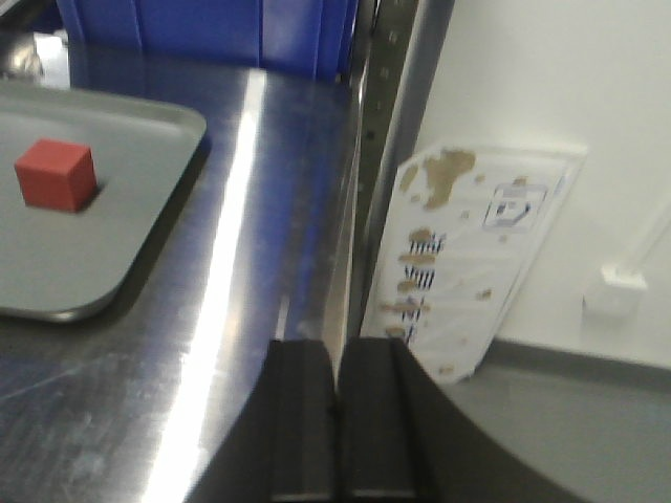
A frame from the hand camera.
How far off is point (368, 194) from whoever took this picture?
87.2 centimetres
Which one is farther, camera-wise: point (575, 478) or point (63, 173)?
Point (575, 478)
What's the distance from my viewpoint to point (585, 458)?
109.0 centimetres
Does point (598, 285) fall at a range of less than 200 centimetres from the camera?
Yep
